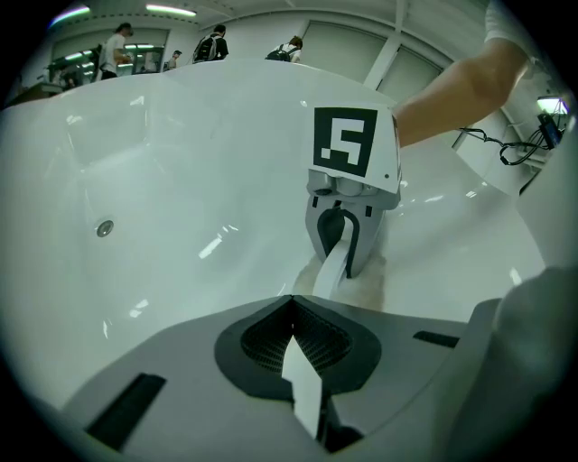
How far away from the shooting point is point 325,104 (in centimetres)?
8.4

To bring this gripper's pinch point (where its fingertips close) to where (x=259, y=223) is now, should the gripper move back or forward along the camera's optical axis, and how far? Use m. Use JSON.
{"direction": "forward", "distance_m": 0.241}

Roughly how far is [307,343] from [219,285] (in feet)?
1.06

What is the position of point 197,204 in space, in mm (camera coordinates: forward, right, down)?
(386, -298, -79)

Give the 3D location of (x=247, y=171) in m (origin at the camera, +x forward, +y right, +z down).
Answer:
(0.323, -0.109, -0.145)

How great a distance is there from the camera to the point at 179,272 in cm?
30.3

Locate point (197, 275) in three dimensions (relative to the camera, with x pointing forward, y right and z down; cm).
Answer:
(31.6, -25.0, 12.6)

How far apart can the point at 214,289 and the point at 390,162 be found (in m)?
0.42

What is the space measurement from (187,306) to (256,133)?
486 mm

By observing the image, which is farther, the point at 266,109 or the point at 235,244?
the point at 235,244

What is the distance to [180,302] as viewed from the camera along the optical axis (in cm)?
29.0

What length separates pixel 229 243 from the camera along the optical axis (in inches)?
14.08

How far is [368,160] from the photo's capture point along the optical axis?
8.8 cm

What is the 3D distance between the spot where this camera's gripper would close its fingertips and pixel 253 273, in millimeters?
259

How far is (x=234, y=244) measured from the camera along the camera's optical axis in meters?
0.36

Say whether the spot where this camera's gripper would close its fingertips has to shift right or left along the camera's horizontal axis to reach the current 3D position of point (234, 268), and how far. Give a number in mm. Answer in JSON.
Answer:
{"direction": "left", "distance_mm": 154}

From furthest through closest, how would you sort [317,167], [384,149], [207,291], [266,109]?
[207,291] > [266,109] > [317,167] > [384,149]

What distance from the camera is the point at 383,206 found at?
12.3cm

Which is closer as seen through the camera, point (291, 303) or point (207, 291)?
point (291, 303)

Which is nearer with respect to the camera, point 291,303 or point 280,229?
point 291,303

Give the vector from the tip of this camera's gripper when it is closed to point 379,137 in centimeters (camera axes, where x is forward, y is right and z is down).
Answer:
(-3.6, 5.4, -11.7)

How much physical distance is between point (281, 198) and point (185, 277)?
0.33 m

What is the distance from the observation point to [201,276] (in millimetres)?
319

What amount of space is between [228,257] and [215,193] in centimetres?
19.7

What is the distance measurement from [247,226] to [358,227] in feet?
0.94

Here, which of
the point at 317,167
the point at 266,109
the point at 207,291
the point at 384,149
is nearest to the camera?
the point at 384,149

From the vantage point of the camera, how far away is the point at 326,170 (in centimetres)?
11.5
